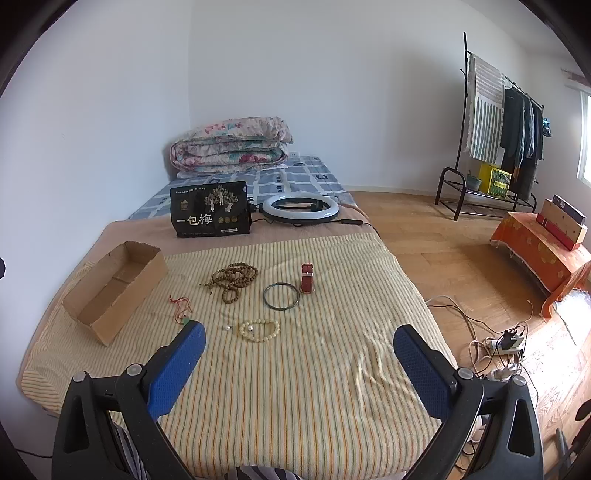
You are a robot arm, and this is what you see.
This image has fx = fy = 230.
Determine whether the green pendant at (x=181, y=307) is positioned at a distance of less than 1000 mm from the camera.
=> Yes
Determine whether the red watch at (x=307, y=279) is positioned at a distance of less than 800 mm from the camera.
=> Yes
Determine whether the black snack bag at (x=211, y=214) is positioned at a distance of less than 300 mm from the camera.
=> No
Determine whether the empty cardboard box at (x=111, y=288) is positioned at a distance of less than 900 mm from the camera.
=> Yes
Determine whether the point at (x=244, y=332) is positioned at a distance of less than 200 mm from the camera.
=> No
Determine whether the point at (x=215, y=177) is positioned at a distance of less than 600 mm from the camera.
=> No
